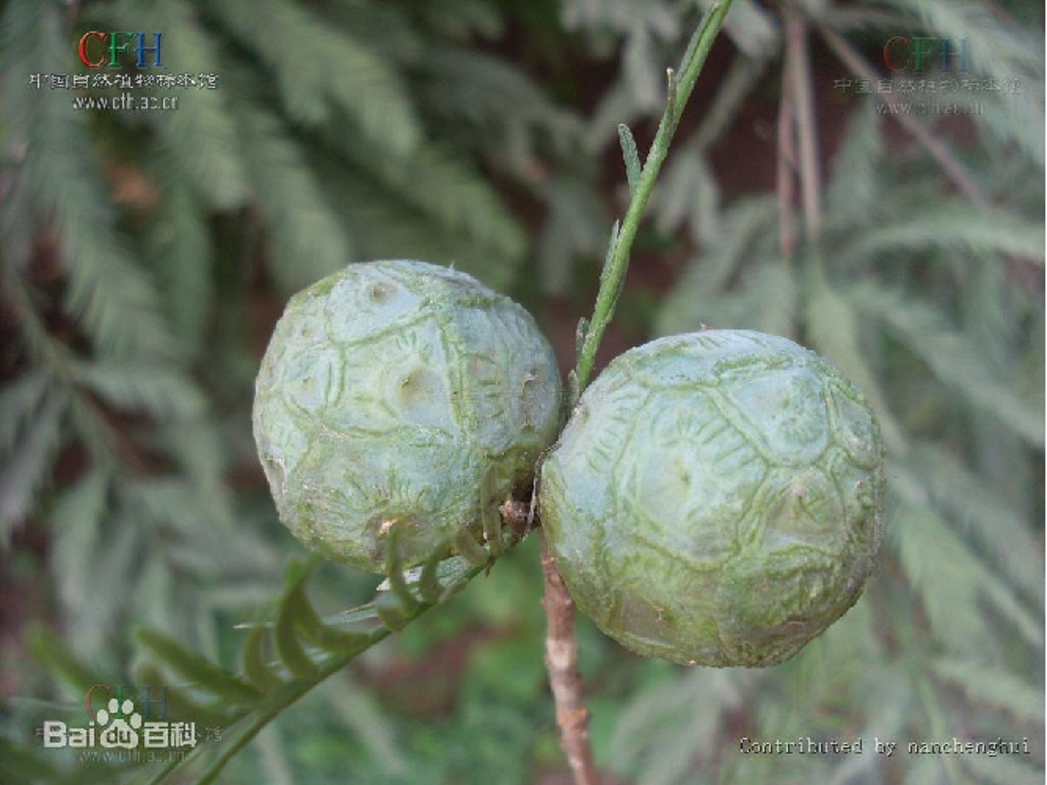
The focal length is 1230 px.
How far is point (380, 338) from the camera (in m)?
0.089
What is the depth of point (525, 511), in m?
0.092
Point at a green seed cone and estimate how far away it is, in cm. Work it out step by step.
Pixel: (716, 500)
Opposite edges: (569, 587), (867, 405)
Size in pixels = √((867 - 569)² + (587 - 405)²) = 349 px
Actual size ≈ 2.4 cm
Depth = focal length · actual size / size in pixels = 1230 · 2.4 / 349 = 8.5 cm
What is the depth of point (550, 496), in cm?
8.8
